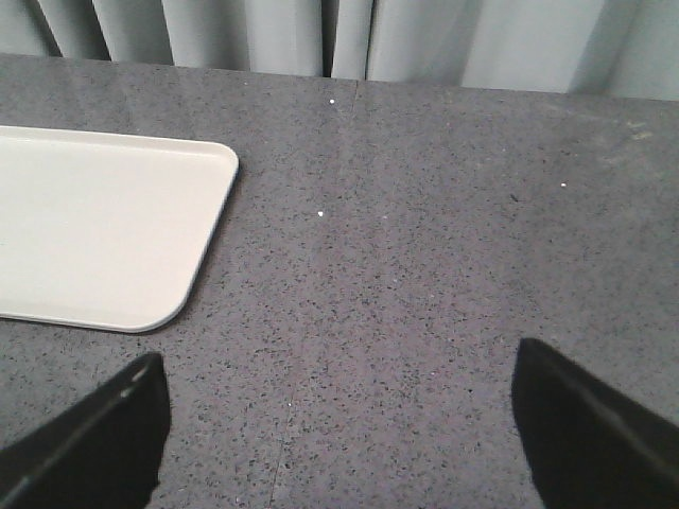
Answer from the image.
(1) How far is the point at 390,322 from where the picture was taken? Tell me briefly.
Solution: The depth of the point at 390,322 is 394 millimetres.
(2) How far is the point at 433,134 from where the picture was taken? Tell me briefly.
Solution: The depth of the point at 433,134 is 556 millimetres.
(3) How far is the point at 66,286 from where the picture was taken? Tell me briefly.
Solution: The depth of the point at 66,286 is 413 millimetres.
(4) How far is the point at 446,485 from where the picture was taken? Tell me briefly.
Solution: The depth of the point at 446,485 is 316 millimetres.
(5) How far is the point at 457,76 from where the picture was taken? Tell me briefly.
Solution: The depth of the point at 457,76 is 659 millimetres.
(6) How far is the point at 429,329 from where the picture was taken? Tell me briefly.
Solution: The depth of the point at 429,329 is 390 millimetres.
